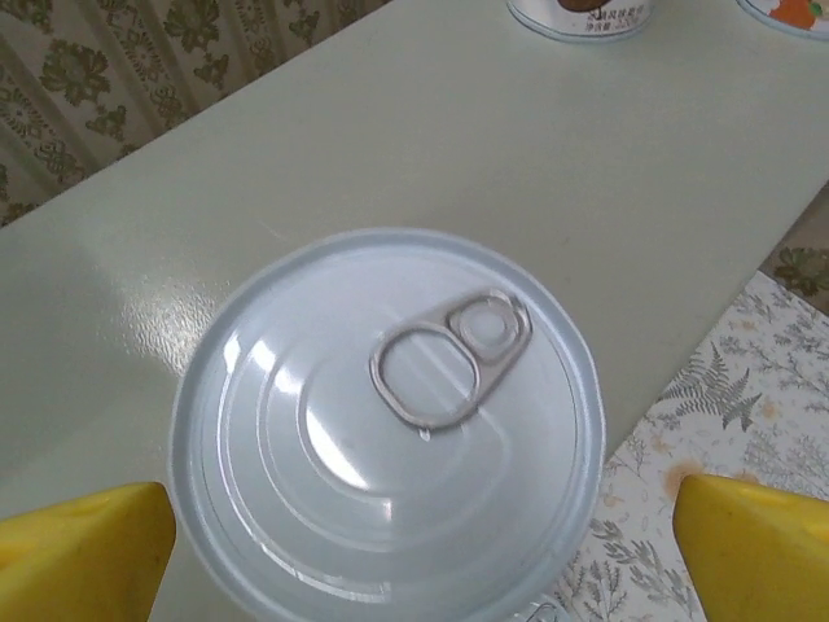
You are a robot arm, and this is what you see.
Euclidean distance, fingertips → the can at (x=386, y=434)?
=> Something like 5.6cm.
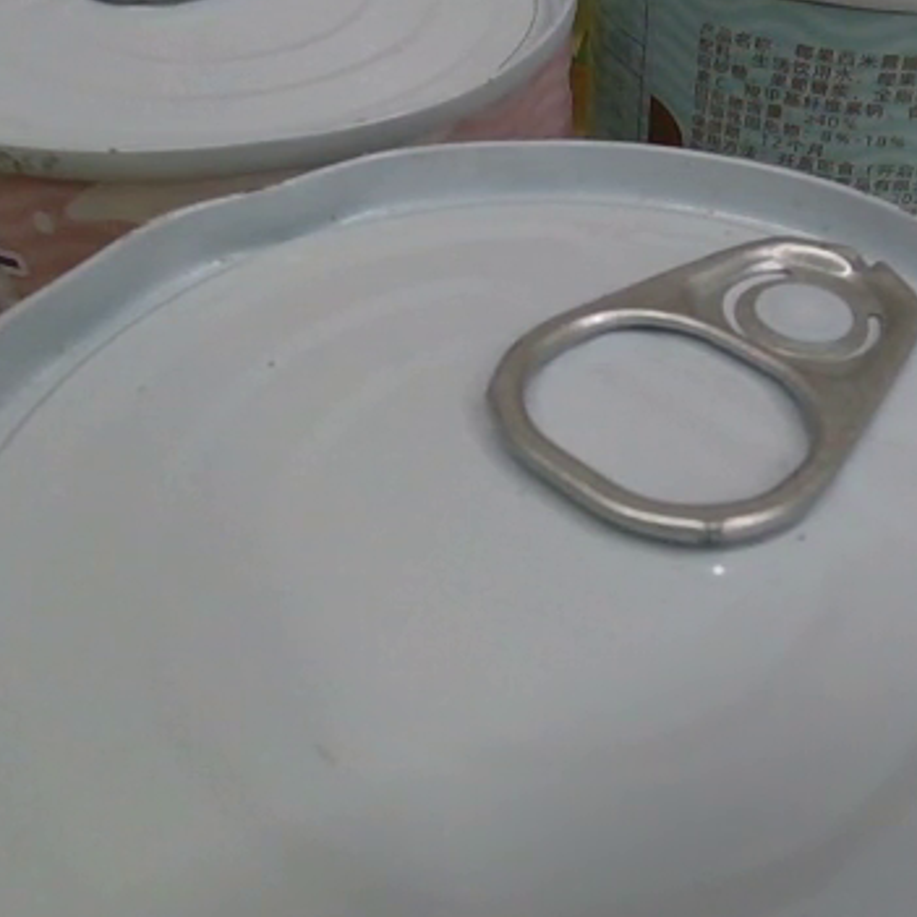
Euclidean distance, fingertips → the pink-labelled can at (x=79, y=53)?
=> Something like 8.3cm.
